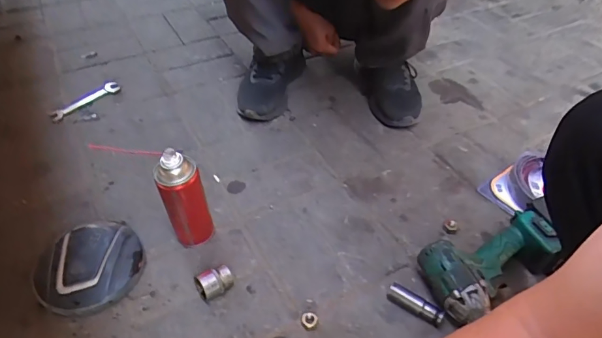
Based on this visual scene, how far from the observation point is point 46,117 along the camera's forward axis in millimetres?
882

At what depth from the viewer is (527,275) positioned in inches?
25.40

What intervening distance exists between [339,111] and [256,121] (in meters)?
0.180

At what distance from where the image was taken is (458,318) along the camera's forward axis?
0.570 m

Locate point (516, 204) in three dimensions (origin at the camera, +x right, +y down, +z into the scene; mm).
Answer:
(358, 59, 723)

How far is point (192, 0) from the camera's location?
4.161 feet

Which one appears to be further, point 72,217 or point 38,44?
point 38,44

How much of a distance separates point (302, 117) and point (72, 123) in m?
0.463

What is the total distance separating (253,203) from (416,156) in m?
0.325

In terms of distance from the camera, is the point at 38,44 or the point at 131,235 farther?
the point at 38,44

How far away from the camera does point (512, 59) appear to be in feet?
3.543

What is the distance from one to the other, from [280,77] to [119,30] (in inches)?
19.73

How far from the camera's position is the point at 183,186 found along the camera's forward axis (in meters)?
0.583

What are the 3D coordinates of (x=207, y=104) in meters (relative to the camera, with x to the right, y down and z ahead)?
(-0.197, -0.136, 0.920)

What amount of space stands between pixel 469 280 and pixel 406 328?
10.5cm

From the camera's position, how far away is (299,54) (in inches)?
37.09

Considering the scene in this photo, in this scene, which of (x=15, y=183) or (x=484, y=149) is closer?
(x=15, y=183)

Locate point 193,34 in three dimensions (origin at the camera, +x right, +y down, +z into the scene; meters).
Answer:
(-0.281, -0.351, 1.137)

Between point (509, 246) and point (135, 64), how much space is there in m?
0.888

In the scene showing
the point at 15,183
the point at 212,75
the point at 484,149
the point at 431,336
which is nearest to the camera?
the point at 431,336

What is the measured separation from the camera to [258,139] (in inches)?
33.65

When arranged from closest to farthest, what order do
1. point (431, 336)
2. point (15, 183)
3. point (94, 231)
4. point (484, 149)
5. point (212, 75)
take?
point (431, 336) → point (94, 231) → point (15, 183) → point (484, 149) → point (212, 75)

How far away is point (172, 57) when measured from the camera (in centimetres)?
106.4
